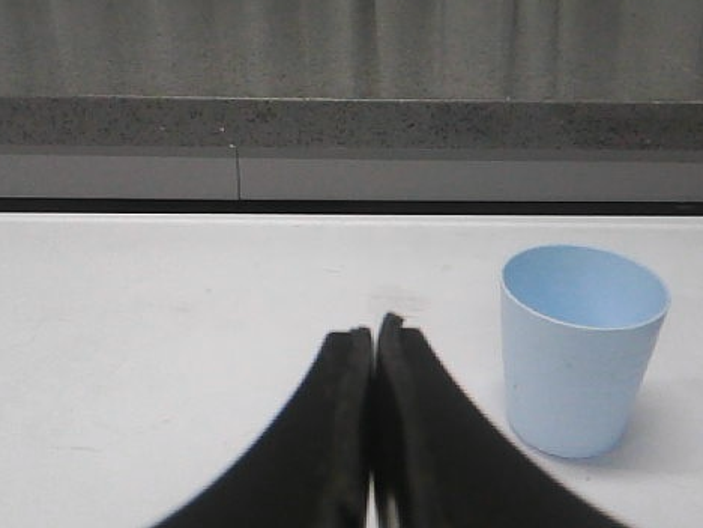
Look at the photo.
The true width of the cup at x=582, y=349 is 2.6 inches.
